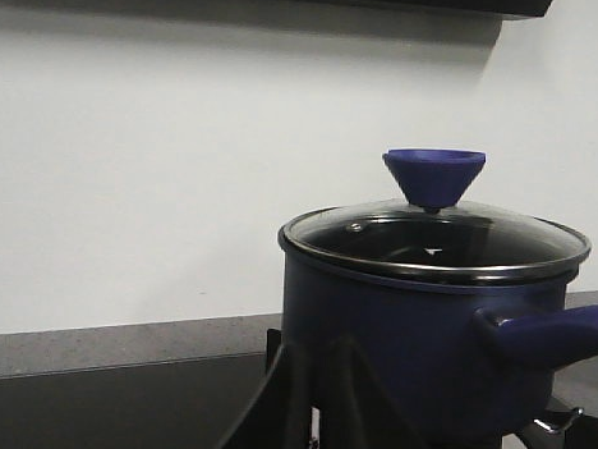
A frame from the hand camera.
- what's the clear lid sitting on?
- The clear lid is on top of the dark blue pot.
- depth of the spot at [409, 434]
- 8.2 cm
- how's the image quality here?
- A bit soft and grainy, but clear enough
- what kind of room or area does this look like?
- A kitchen stove or countertop area
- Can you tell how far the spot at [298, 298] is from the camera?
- 33.9 cm
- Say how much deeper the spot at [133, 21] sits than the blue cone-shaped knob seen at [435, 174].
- 20.5 cm
